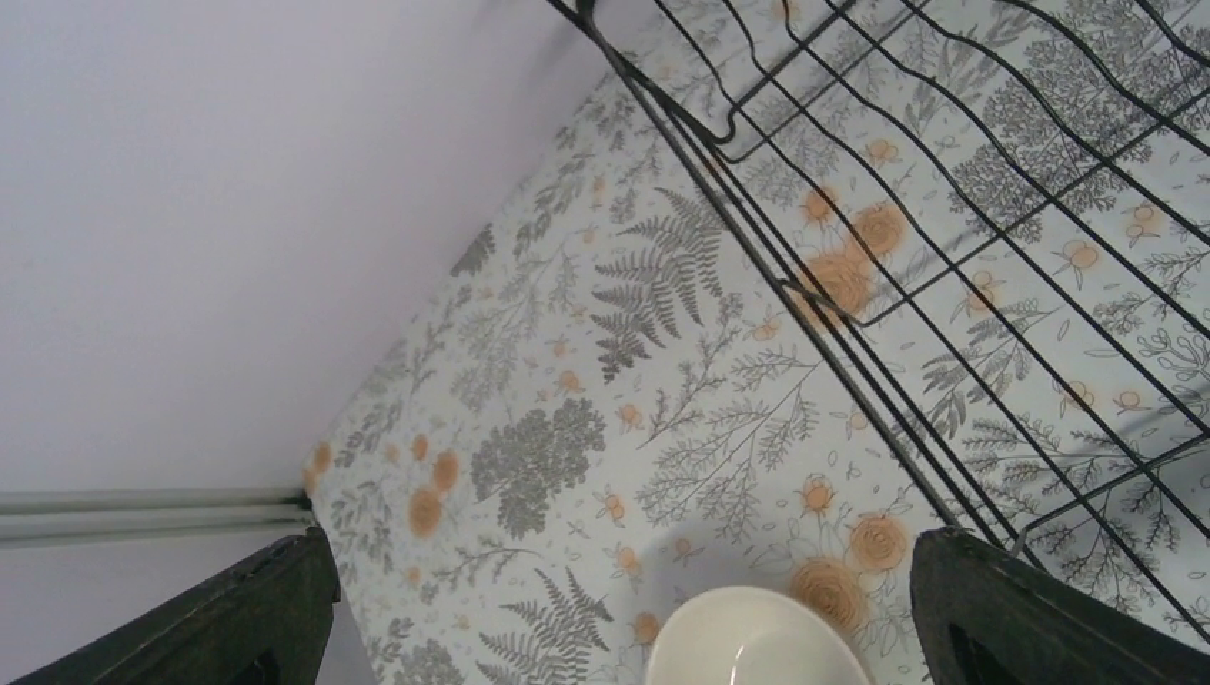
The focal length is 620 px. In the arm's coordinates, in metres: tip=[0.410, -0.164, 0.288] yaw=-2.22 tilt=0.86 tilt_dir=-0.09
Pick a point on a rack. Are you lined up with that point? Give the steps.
Rack: at (1035, 100)
Where the gripper would land, going straight down: (902, 520)
Error right in the image ≈ 0.093 m
Error up in the image ≈ 0.214 m
Image right, in the arm's axes = (cos(yaw), sin(yaw)) = (cos(-2.22), sin(-2.22)) = (-0.605, -0.797)
Image up, in the arm's axes = (-sin(yaw), cos(yaw)) = (0.797, -0.605)
Move = error right · image right + error up · image up = 0.093 · (-0.605, -0.797) + 0.214 · (0.797, -0.605) = (0.114, -0.204) m
Target = tip + move = (0.410, -0.164) + (0.114, -0.204) = (0.524, -0.368) m
Length of the move = √(0.114² + (-0.204)²) = 0.234 m
Lined up (within 0.02 m)? 0.234 ≥ 0.02, so no
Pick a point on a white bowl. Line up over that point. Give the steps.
White bowl: at (741, 638)
Where the gripper would land, going straight down: (902, 520)
Error right in the image ≈ -0.086 m
Error up in the image ≈ -0.062 m
Image right, in the arm's axes = (cos(yaw), sin(yaw)) = (cos(-2.22), sin(-2.22)) = (-0.605, -0.797)
Image up, in the arm's axes = (-sin(yaw), cos(yaw)) = (0.797, -0.605)
Move = error right · image right + error up · image up = -0.086 · (-0.605, -0.797) + (-0.062) · (0.797, -0.605) = (0.003, 0.106) m
Target = tip + move = (0.410, -0.164) + (0.003, 0.106) = (0.413, -0.058) m
Length of the move = √(0.003² + 0.106²) = 0.106 m
Lined up already (within 0.02 m)? 0.106 ≥ 0.02, so no
